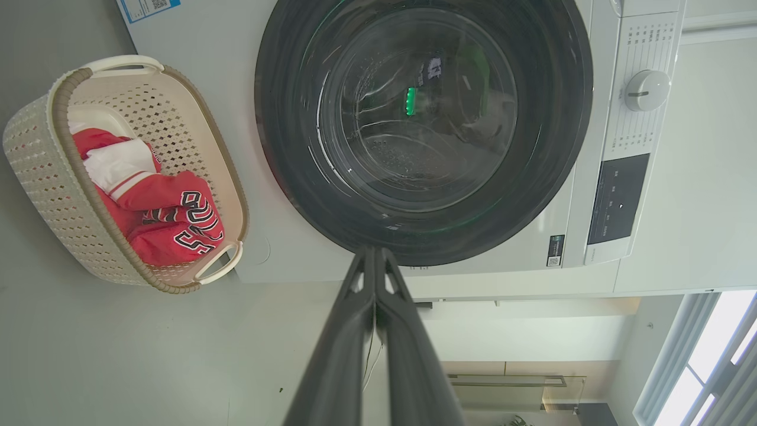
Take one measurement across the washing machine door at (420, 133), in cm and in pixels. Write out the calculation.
Actual size ≈ 45.1 cm
Edges: (259, 133), (584, 133)
Size in the image = 584 - 259 = 325 px
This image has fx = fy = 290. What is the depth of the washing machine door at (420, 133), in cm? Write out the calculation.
Distance = focal length * actual size / size in the image = 290 * 45.1 / 325 = 40.2 cm
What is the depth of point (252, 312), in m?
0.649
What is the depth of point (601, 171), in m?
0.458
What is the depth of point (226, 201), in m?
0.450
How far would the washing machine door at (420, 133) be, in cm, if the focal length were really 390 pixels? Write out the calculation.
Distance = focal length * actual size / size in the image = 390 * 45.1 / 325 = 54.1 cm
